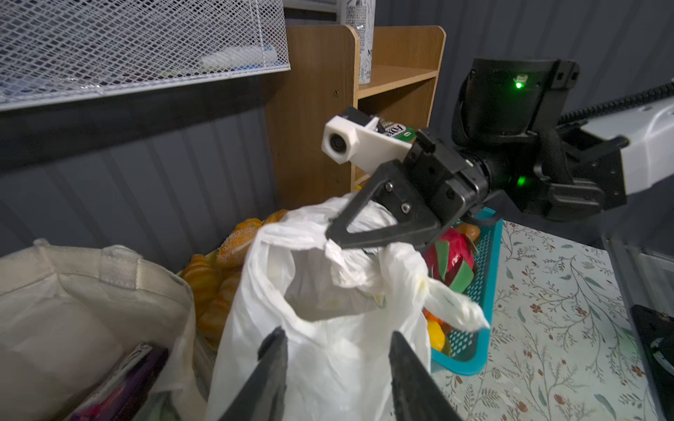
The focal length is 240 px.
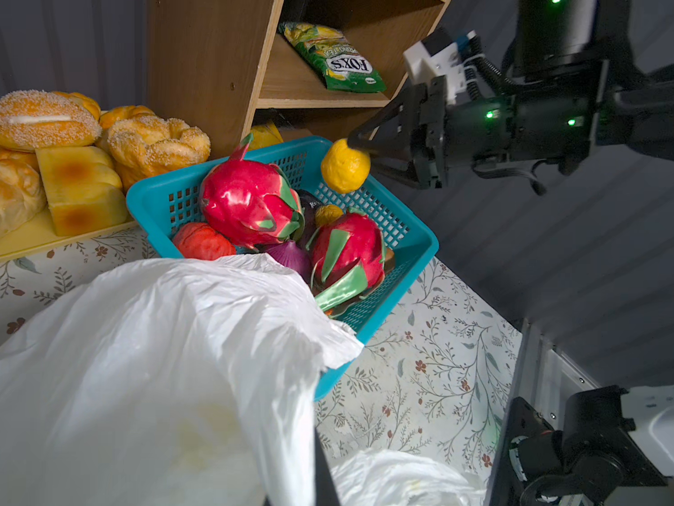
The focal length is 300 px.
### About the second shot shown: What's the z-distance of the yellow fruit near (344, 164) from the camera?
Looks like 343 mm.

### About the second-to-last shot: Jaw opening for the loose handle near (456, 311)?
Around 17 mm, I'd say.

